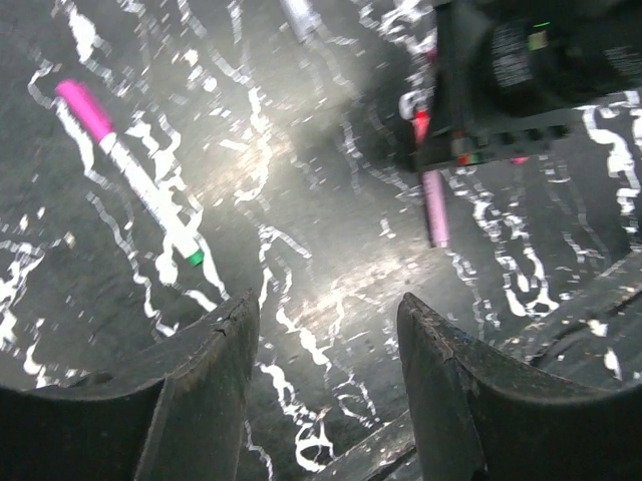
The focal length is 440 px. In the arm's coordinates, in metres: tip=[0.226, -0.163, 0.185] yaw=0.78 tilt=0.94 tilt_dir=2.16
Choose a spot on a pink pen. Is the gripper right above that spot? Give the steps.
Pink pen: pixel (73, 92)
Spot straight below the gripper: (272, 277)
Error right in the image ≈ -0.127 m
Error up in the image ≈ 0.119 m
Image right, in the arm's axes = (cos(yaw), sin(yaw)) = (cos(0.78), sin(0.78)) = (0.711, 0.703)
Image up, in the arm's axes = (-sin(yaw), cos(yaw)) = (-0.703, 0.711)
Move = error right × image right + error up × image up = -0.127 × (0.711, 0.703) + 0.119 × (-0.703, 0.711) = (-0.174, -0.005) m
New position = tip + move = (0.226, -0.163) + (-0.174, -0.005) = (0.052, -0.168) m
Distance to move = √((-0.174)² + (-0.005)²) = 0.174 m
Lined up (within 0.02 m)? 0.174 ≥ 0.02, so no
